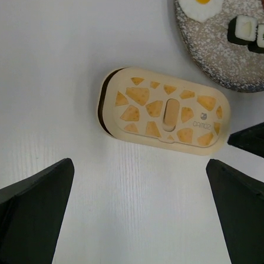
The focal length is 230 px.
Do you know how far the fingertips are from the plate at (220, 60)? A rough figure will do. approx. 31 cm
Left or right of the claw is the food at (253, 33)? right
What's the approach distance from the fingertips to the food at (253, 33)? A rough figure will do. approx. 30 cm
